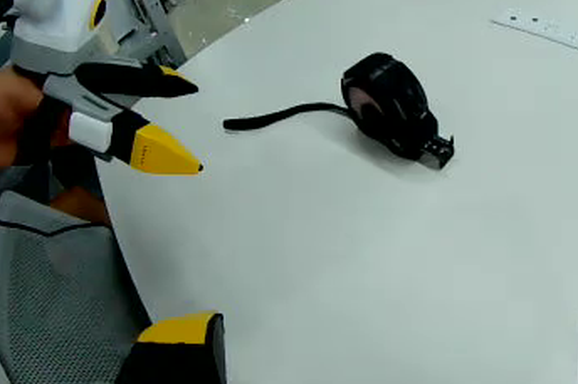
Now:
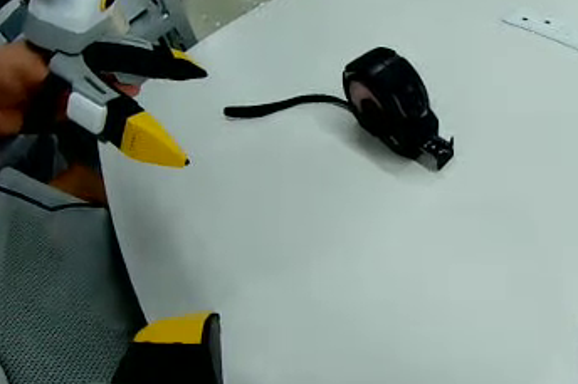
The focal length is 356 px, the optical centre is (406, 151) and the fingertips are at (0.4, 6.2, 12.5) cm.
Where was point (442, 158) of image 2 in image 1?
[443, 157]
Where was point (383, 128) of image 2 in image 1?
[385, 131]
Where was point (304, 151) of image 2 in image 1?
[306, 159]
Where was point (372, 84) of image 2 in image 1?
[371, 89]
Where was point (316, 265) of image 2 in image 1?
[324, 269]
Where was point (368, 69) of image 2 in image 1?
[367, 74]
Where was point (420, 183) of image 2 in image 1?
[423, 184]
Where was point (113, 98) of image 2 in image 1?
[116, 113]
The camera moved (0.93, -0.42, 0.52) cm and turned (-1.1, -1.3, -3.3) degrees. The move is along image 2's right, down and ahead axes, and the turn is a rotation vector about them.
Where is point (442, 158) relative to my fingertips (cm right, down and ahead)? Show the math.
Same point in image 1: (443, 157)
Lens distortion: small
Without the rotation = (443, 157) rotated by (1.1, 1.3, 3.3) degrees = (451, 153)
Shift in x = 451 - 442 = 9 px, too small to triangulate
Depth ~ 31.3 cm
Right of the camera = (x - centre x) * depth / focal length = (442 - 406) * 31.3 / 356 = 3.2 cm
Down from the camera = (y - centre y) * depth / focal length = (158 - 151) * 31.3 / 356 = 0.6 cm
Offset = (right, down, depth) - fingertips = (3.2, 0.6, 31.3) - (0.4, 6.2, 12.5) = (2.8, -5.6, 18.8) cm
Would the fingertips close on that exact spot? no
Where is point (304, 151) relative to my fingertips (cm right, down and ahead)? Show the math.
Same point in image 1: (306, 159)
Lens distortion: small
Without the rotation = (306, 159) rotated by (1.1, 1.3, 3.3) degrees = (315, 147)
Shift in x = 315 - 304 = 11 px
Pixels from centre = 315 - 406 = -91 px
Depth = (focal length * move right - pixels from centre * move ahead) / shift = (356 * 0.93 - (-91) * 0.52) / 11 = (331.08 - (-47.32)) / 11 = 378.4 / 11 = 34.4 cm
Right of the camera ~ -10.1 cm
Down from the camera ~ 0.0 cm
Offset = (right, down, depth) - fingertips = (-10.1, 0.0, 34.4) - (0.4, 6.2, 12.5) = (-10.5, -6.2, 21.9) cm
Would the fingertips close on that exact spot? no
